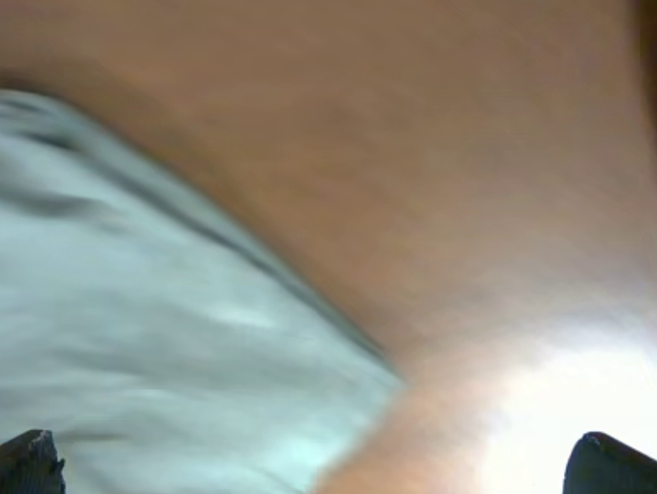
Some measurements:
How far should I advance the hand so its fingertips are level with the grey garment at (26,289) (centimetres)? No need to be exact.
I'd say 23cm.
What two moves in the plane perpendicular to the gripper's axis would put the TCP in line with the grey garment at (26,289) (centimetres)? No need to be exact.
The gripper should go 18cm to the left and 9cm down.
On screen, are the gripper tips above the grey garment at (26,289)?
No.
